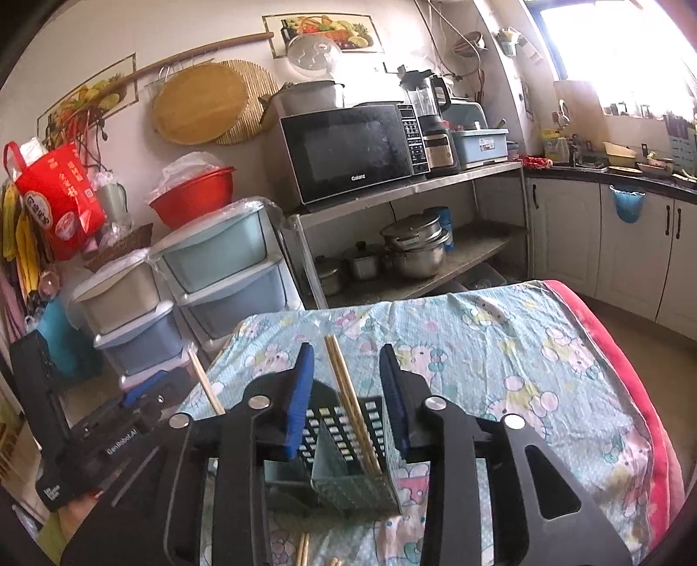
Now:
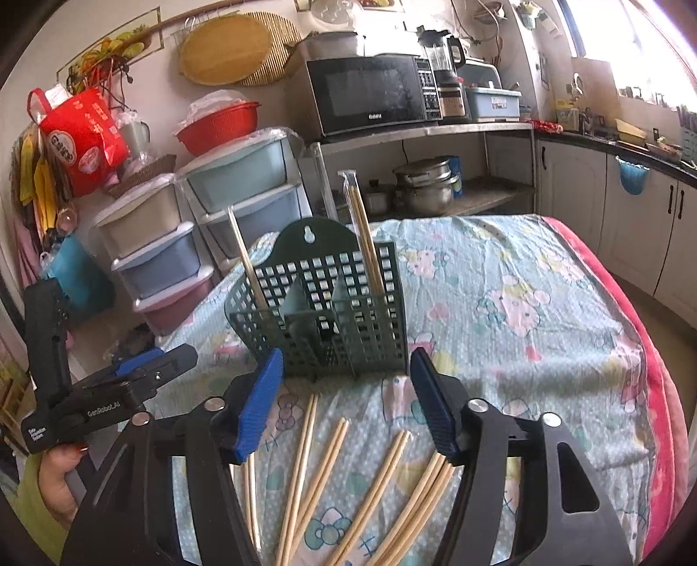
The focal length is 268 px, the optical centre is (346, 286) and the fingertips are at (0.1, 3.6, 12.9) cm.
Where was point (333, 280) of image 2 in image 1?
[315, 429]
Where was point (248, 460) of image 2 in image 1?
out of view
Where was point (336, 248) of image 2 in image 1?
[312, 404]
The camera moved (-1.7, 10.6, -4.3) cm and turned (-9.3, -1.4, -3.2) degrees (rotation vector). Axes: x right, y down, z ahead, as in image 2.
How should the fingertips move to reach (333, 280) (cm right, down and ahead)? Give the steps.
In image 1: (315, 429)
Lens distortion: too large to triangulate
Depth ~ 30.1 cm
Right of the camera = (x - centre x) * depth / focal length = (333 - 346) * 30.1 / 268 = -1.5 cm
Down from the camera = (y - centre y) * depth / focal length = (280 - 286) * 30.1 / 268 = -0.7 cm
Offset = (right, down, depth) - fingertips = (-1.5, -0.7, 30.1) - (0.1, 3.6, 12.9) = (-1.6, -4.3, 17.2) cm
Between the fingers? no
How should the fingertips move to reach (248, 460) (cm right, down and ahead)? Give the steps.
In image 1: out of view, so can't triangulate
Depth ~ 21.1 cm
Right of the camera ~ -9.6 cm
Down from the camera ~ 17.3 cm
Offset = (right, down, depth) - fingertips = (-9.6, 17.3, 21.1) - (0.1, 3.6, 12.9) = (-9.7, 13.7, 8.2) cm
Between the fingers? no
